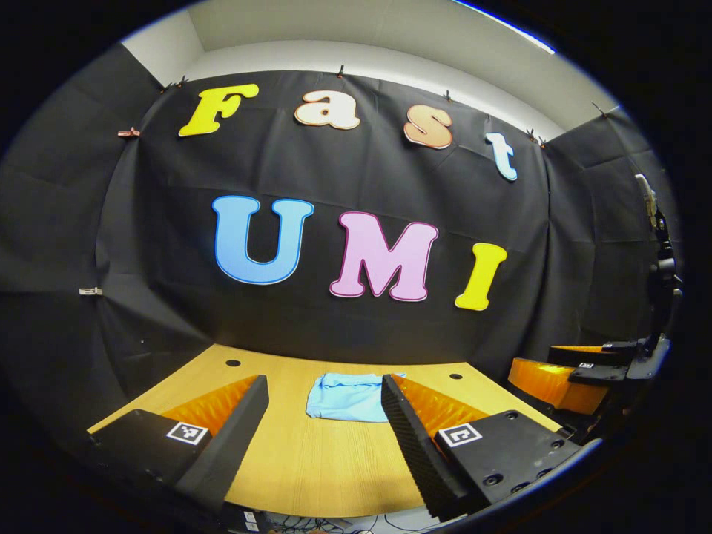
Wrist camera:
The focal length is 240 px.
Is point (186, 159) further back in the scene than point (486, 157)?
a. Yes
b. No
b
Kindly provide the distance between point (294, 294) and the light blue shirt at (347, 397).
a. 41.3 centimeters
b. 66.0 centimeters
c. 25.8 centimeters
a
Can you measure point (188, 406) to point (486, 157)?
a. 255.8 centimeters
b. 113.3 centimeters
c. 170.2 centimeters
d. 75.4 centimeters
b
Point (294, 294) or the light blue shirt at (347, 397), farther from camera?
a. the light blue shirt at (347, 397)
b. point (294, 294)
b
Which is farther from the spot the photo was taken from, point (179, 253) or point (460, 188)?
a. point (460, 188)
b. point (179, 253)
a
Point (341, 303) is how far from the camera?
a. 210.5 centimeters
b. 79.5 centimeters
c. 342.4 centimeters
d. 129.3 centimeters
b
